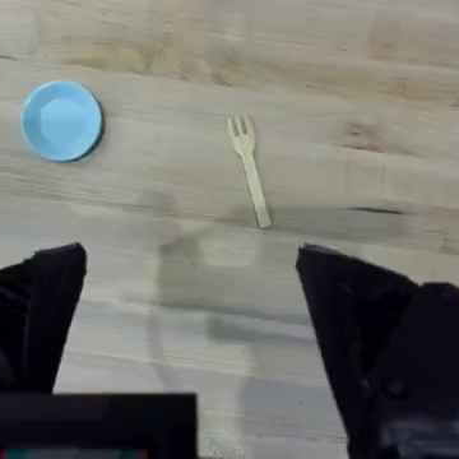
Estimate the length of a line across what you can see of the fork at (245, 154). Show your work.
Physical size ≈ 11.6 cm
Edge pixels: (236, 115), (264, 227)
Size in the image = √((264 - 236)² + (227 - 115)²) = 115 px
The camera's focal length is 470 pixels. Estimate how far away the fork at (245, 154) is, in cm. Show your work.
Distance from the camera = focal length × physical size / size in the image = 470 × 11.6 / 115 = 47.4 cm
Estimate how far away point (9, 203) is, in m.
0.467
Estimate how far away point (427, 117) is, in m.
0.470
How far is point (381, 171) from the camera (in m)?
0.468
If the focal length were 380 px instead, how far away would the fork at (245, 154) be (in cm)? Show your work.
Distance from the camera = focal length × physical size / size in the image = 380 × 11.6 / 115 = 38.3 cm
